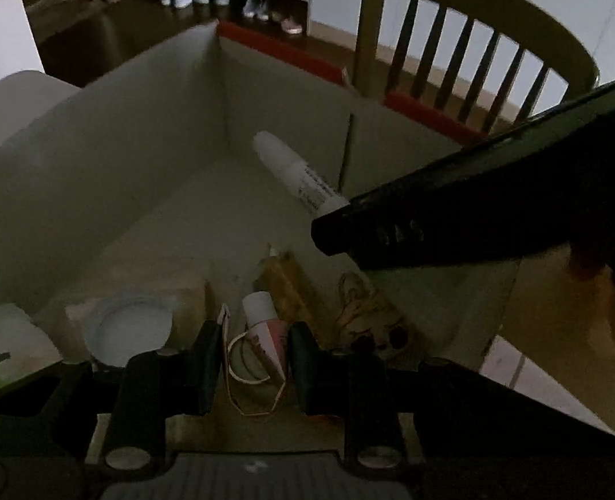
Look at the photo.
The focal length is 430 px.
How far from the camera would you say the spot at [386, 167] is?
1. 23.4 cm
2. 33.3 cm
1
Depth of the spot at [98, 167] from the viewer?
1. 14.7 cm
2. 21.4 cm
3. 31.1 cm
2
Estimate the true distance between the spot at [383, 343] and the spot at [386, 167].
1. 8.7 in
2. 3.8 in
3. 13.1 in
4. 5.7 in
2
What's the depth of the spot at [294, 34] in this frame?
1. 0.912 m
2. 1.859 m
2
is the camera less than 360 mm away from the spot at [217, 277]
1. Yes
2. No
1
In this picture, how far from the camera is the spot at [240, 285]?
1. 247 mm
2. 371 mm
1
